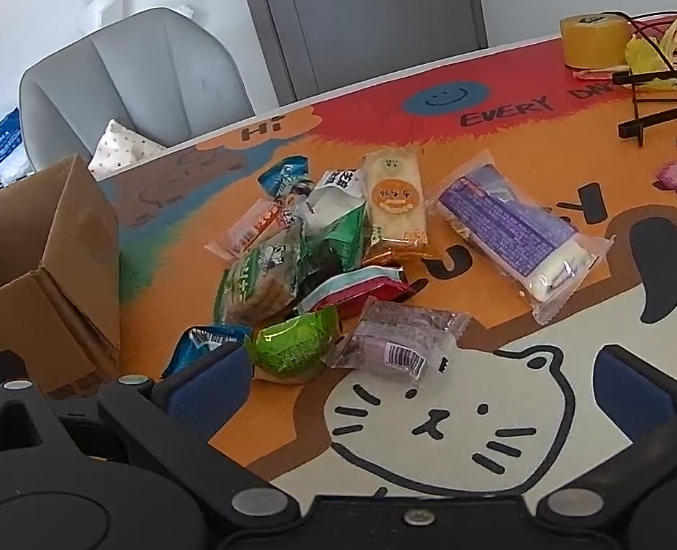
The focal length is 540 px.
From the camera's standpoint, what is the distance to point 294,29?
1839 millimetres

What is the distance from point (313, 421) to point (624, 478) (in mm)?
216

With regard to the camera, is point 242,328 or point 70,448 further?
point 242,328

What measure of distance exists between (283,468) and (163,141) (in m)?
0.927

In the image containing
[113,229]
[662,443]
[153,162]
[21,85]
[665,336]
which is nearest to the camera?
[662,443]

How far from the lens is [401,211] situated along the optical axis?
1.091 feet

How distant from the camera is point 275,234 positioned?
0.340 metres

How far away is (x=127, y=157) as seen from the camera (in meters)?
0.945

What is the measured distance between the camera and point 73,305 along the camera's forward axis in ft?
0.949

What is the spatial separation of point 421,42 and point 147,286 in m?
1.823

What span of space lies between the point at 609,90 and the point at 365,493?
0.437m

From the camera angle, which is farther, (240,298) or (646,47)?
(646,47)

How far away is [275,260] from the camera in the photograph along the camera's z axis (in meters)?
0.314

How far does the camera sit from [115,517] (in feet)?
0.180

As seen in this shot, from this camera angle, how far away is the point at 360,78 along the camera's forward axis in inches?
77.92

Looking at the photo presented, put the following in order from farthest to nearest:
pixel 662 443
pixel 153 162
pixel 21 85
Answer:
1. pixel 21 85
2. pixel 153 162
3. pixel 662 443

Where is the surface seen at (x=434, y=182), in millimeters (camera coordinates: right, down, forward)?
(73, -71, 406)

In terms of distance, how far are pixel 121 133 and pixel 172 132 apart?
12.2 centimetres

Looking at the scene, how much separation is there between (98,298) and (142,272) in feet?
0.351

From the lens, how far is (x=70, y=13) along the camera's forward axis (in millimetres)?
1676

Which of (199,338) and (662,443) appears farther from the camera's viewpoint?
(199,338)

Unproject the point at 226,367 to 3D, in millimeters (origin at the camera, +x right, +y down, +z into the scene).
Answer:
(-26, 22, 122)

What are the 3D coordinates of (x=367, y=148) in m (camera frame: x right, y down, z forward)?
(0.025, -0.116, 0.485)
